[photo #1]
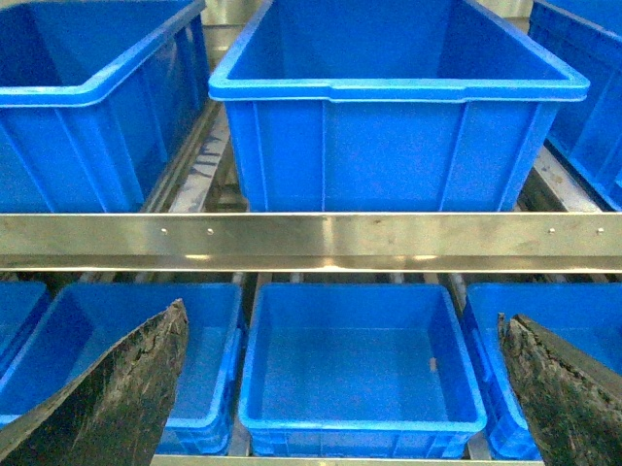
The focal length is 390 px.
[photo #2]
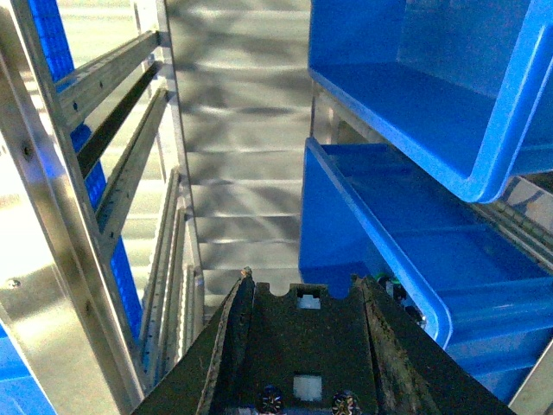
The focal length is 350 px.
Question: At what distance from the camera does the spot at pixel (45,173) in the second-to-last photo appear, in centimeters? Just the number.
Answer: 43.4

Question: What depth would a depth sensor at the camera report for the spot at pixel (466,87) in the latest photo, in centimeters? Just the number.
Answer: 46.6

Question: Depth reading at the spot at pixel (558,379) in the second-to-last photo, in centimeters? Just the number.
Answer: 8.0

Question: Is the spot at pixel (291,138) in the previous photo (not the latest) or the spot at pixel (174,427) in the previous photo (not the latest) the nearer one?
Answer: spot at pixel (291,138) in the previous photo (not the latest)

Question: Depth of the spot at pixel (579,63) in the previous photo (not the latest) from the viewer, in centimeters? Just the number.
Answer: 56.5

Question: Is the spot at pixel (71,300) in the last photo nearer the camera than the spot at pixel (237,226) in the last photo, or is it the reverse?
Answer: spot at pixel (71,300) in the last photo

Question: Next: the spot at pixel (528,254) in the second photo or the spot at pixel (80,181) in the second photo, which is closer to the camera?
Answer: spot at pixel (80,181) in the second photo

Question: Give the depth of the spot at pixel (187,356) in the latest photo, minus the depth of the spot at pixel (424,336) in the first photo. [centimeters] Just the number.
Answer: -81.2

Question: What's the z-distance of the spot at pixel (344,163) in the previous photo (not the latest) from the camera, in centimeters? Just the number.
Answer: 41.2

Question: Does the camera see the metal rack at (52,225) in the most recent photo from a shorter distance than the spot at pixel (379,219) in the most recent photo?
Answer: yes

